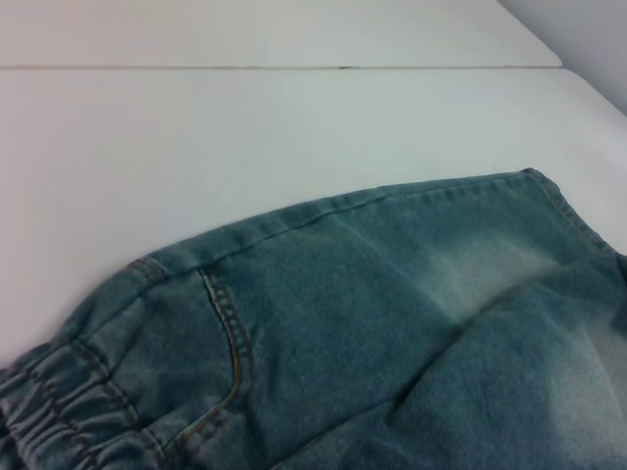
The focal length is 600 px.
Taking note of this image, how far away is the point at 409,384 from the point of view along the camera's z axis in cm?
31.5

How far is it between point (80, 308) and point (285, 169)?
0.593 ft

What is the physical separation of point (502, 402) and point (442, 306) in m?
0.077

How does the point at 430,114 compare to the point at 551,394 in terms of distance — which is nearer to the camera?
the point at 551,394

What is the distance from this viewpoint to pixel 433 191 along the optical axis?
1.523ft

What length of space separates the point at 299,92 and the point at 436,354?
9.67 inches

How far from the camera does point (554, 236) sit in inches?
19.72

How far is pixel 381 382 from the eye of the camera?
30.9 centimetres

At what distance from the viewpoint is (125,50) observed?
41.6 centimetres

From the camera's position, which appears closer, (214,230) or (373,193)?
(214,230)

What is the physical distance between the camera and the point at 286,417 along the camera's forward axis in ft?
0.894

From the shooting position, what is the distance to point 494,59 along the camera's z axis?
2.419ft

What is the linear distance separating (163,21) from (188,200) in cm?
19.1

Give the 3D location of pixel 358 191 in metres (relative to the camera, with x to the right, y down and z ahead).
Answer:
(0.036, -0.033, 0.418)

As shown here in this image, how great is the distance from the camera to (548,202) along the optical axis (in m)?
0.538

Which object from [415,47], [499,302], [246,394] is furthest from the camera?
[415,47]

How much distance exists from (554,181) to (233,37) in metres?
0.327

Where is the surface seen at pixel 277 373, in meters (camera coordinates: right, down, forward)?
(-0.014, 0.065, 0.286)

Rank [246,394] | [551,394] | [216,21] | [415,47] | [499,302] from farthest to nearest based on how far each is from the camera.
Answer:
[415,47] > [216,21] > [499,302] > [551,394] > [246,394]

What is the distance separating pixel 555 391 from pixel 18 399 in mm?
267

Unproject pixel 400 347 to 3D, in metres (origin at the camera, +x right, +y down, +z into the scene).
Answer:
(0.052, 0.061, 0.333)

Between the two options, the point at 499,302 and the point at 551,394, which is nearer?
the point at 551,394

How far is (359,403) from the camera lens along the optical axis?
294 mm
